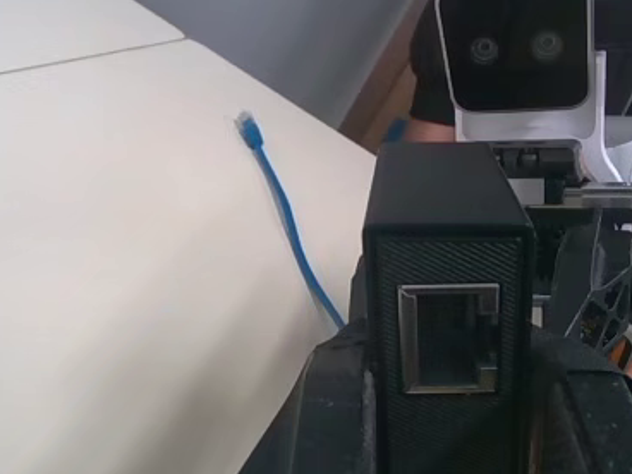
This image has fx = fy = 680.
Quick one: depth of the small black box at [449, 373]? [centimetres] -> Depth: 8.1 centimeters.
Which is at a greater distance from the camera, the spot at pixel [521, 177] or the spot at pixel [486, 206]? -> I'd go with the spot at pixel [521, 177].
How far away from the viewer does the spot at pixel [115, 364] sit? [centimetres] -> It's about 27.9 centimeters away.
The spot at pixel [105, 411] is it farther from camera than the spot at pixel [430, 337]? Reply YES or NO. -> YES
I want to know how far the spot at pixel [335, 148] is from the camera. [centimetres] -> Roughly 66.4 centimeters from the viewpoint.
